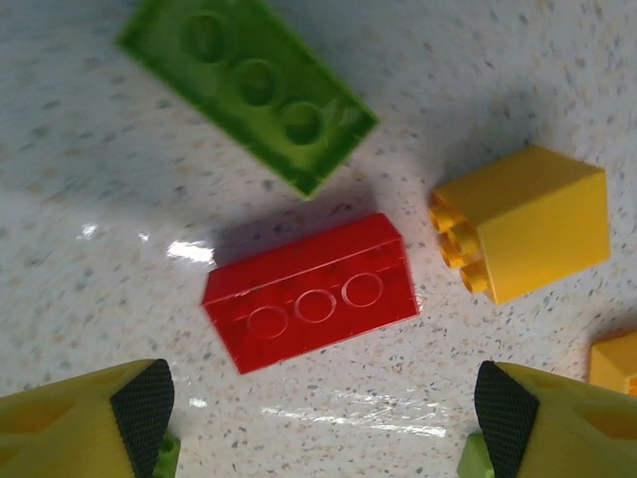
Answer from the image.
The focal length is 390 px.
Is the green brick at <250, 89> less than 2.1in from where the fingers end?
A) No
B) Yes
A
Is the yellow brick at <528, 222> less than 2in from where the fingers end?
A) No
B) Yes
A
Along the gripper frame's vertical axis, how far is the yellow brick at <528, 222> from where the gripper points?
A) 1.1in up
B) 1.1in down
A
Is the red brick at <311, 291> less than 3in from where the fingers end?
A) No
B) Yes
B
